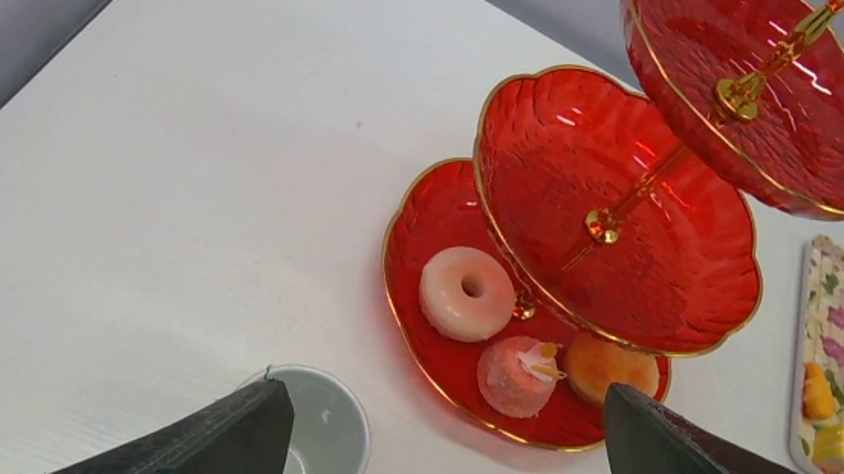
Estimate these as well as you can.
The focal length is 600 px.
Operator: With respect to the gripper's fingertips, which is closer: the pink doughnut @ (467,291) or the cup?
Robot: the cup
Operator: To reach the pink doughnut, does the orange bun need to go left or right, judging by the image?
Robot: left
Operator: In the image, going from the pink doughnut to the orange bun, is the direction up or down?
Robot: down
